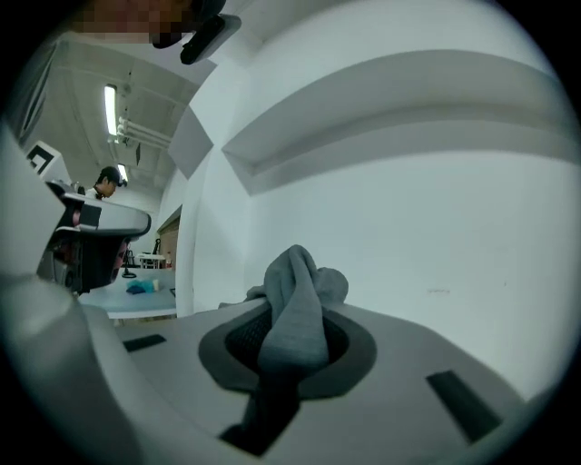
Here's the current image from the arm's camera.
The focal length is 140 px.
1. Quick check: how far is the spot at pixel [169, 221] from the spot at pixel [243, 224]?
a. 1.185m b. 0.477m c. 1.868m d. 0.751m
c
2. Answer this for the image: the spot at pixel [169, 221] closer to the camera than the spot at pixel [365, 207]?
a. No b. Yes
a
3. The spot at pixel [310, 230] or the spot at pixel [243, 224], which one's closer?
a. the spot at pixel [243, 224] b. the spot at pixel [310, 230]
b
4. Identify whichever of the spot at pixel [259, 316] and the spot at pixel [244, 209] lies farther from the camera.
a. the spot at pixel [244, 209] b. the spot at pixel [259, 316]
a
